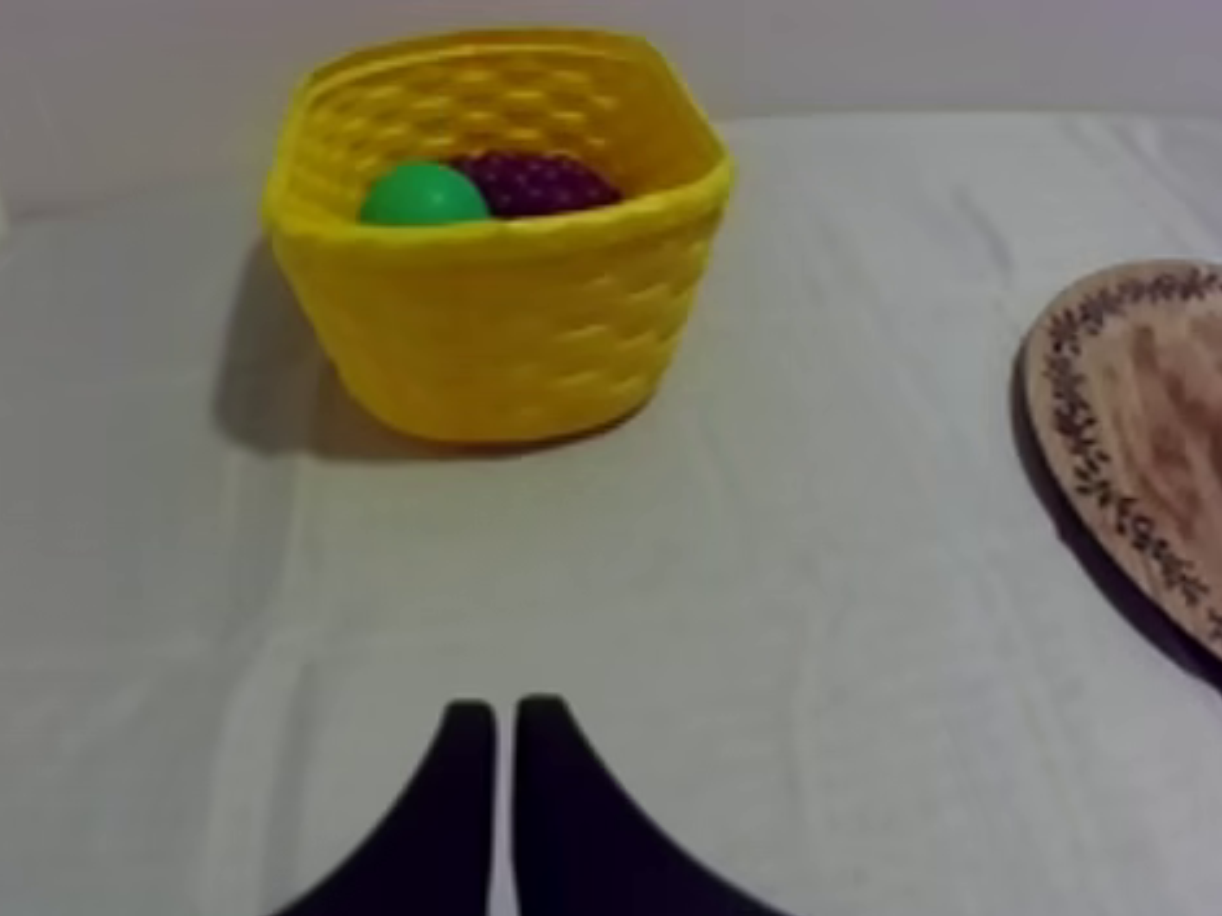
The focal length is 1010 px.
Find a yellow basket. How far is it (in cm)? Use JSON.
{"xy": [504, 338], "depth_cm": 37.9}
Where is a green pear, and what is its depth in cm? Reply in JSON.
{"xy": [426, 193], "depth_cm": 45.7}
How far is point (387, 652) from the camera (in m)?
0.36
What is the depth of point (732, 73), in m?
0.65
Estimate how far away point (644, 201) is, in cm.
35.3
